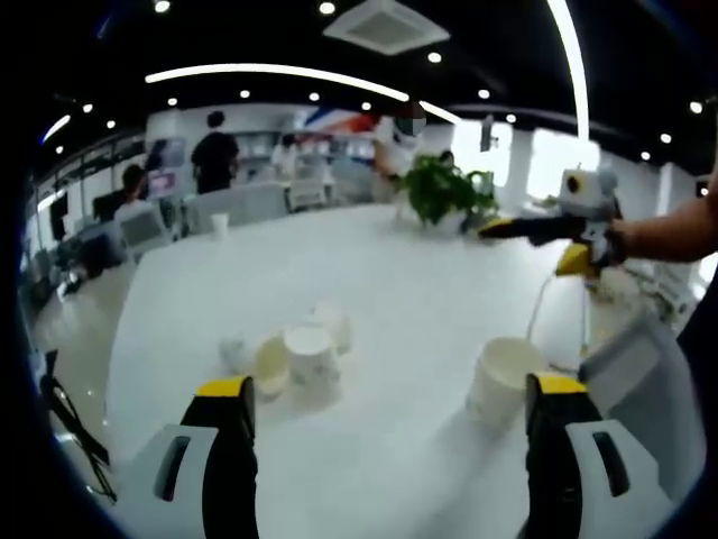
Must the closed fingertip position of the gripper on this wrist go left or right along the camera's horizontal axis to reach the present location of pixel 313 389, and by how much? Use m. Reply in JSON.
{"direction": "left", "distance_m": 0.076}

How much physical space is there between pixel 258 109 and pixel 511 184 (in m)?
6.587

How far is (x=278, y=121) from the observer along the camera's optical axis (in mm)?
4834

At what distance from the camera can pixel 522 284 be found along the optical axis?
63.6 cm

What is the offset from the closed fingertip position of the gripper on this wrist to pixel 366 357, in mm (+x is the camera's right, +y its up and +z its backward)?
(-22, -74, -229)

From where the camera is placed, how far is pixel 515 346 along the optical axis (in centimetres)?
22.8

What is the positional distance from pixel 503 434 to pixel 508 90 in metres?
5.688

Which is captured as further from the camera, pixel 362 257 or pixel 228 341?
pixel 362 257

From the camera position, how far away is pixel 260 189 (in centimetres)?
108.9

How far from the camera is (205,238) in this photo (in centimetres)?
82.2

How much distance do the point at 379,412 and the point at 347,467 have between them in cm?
8.6

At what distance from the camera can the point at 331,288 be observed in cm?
54.5

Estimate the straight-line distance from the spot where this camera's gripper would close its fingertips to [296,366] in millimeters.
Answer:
146

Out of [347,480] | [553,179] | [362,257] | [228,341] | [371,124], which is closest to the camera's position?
[347,480]

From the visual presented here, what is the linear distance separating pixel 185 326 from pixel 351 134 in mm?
7079

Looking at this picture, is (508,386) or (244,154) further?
(244,154)

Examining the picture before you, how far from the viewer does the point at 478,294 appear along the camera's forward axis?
55.9 centimetres

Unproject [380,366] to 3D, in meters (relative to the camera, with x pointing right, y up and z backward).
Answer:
(-0.002, -0.134, -0.338)

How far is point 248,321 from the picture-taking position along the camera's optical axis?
1.322ft

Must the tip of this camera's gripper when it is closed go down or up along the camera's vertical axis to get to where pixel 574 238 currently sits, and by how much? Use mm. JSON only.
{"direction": "up", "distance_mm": 103}

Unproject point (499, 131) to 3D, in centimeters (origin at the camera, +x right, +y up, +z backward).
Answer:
(296.3, 364.0, -473.6)

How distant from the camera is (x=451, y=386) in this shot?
0.306 meters

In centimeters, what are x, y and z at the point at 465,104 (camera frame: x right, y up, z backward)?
(203.8, 422.6, -456.9)

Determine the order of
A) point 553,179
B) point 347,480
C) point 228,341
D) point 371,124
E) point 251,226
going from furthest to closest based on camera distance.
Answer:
point 371,124, point 553,179, point 251,226, point 228,341, point 347,480

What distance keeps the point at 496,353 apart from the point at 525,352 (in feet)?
0.123

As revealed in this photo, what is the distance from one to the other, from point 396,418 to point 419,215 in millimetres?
925

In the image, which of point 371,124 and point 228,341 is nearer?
point 228,341
